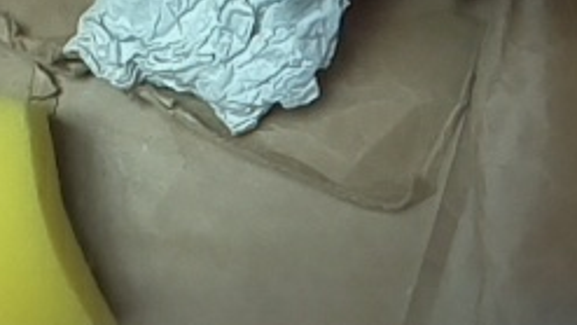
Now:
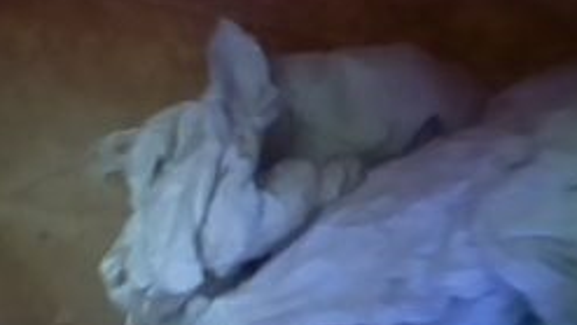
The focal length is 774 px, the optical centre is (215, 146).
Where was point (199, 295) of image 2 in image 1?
out of view
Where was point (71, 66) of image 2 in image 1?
out of view
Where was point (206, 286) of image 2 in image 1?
out of view
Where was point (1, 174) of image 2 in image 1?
out of view
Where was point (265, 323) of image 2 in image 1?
out of view
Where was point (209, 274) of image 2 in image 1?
out of view
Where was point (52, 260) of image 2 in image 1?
out of view
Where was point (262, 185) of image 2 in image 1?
out of view
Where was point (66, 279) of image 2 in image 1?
out of view
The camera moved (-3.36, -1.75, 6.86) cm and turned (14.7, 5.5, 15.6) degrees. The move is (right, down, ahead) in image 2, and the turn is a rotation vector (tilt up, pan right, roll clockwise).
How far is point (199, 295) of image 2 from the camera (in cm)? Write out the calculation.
In image 1: out of view, so can't triangulate
Estimated depth ≈ 7.5 cm
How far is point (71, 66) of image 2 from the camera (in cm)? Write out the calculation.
In image 1: out of view, so can't triangulate
Estimated depth ≈ 10.2 cm
